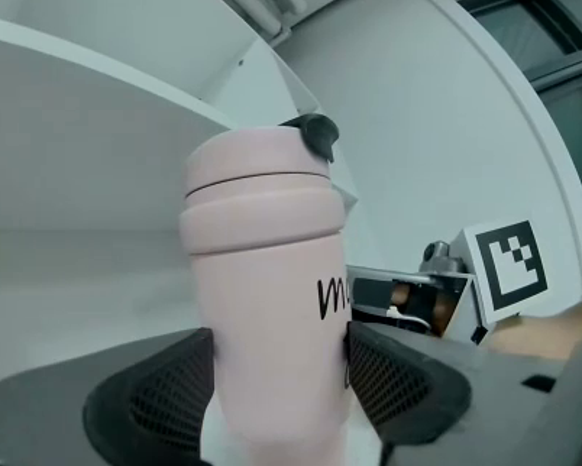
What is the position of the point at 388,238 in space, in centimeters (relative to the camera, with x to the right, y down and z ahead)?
(37.6, 2.2, 81.0)

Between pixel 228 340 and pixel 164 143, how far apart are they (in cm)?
13.6

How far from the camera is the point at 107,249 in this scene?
0.764 ft

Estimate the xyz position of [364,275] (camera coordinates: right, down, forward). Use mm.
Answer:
(54, 31, 156)

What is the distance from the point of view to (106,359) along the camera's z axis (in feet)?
0.147

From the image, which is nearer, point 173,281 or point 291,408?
point 291,408

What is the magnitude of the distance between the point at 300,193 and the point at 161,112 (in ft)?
0.337

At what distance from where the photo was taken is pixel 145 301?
0.854 feet

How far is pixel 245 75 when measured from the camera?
34.0cm

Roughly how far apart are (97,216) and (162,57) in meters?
0.317

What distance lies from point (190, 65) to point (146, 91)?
364 mm

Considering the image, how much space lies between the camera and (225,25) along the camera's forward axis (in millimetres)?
277

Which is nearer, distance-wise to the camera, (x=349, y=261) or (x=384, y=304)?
(x=384, y=304)

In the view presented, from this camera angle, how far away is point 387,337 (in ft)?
0.234

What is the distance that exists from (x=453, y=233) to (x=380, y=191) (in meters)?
0.317

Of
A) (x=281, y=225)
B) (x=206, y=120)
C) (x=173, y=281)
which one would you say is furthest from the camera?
(x=173, y=281)

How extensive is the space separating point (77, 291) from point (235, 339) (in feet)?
0.827

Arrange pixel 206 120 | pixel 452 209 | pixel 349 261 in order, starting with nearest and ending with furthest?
pixel 206 120
pixel 349 261
pixel 452 209

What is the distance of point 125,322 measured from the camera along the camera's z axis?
8.98 inches

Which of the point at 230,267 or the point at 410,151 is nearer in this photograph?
the point at 230,267

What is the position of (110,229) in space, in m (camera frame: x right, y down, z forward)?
(-0.240, -0.002, 0.239)

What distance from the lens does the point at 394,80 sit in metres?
0.760

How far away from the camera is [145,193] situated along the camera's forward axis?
190 mm
